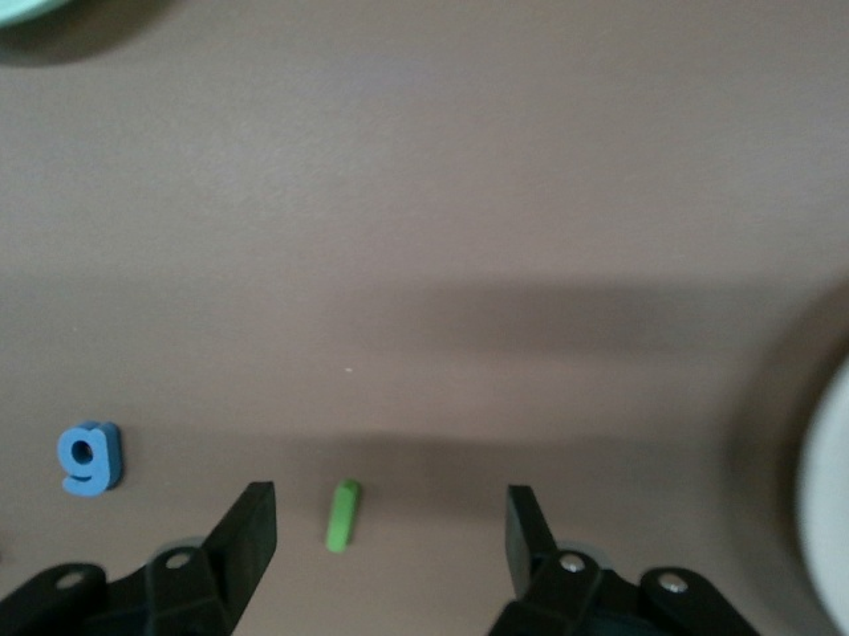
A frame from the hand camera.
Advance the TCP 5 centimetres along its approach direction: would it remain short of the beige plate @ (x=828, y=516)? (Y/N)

N

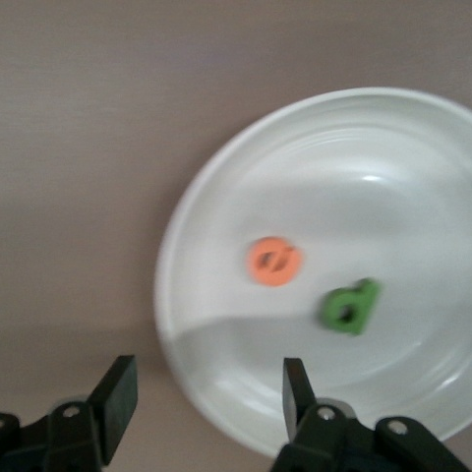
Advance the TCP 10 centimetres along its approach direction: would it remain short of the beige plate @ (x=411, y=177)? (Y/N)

N

